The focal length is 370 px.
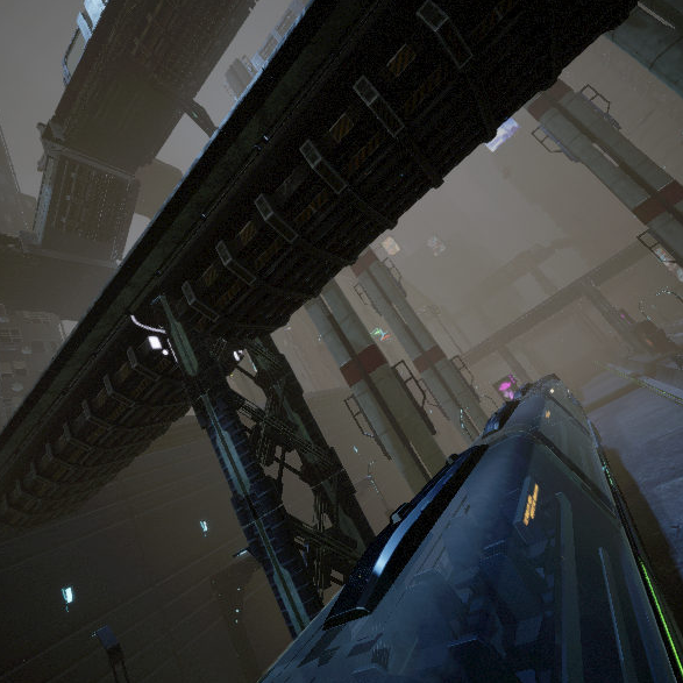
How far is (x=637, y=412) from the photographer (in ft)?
97.2

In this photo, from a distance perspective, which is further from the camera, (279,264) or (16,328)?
(16,328)

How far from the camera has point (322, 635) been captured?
6950mm

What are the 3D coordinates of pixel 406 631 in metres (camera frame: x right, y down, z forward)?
(1.49, 6.70, 8.84)

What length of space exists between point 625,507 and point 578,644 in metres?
9.98

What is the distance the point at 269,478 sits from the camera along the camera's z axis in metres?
7.84

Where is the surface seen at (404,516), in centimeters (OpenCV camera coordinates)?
(80, 226, 491)

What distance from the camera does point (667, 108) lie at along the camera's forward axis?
56445 millimetres

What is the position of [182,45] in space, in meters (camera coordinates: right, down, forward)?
(-8.27, -15.30, 18.65)

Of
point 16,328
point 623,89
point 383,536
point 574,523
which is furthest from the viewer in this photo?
point 623,89

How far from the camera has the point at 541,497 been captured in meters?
8.03

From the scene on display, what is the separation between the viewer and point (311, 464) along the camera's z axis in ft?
33.5

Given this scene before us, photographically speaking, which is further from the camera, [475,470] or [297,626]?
[475,470]

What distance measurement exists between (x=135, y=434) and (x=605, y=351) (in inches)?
3342

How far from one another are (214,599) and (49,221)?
2358 cm

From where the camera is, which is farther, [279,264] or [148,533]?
[148,533]

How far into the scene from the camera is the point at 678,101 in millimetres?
53244

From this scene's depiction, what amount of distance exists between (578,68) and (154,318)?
3992 inches

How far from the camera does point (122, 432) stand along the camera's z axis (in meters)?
11.0

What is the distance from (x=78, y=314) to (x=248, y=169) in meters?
27.7

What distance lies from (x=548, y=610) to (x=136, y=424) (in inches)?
428

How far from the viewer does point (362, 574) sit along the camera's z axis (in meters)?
3.84

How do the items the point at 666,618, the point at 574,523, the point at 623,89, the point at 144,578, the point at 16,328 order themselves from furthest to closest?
the point at 623,89, the point at 16,328, the point at 144,578, the point at 574,523, the point at 666,618
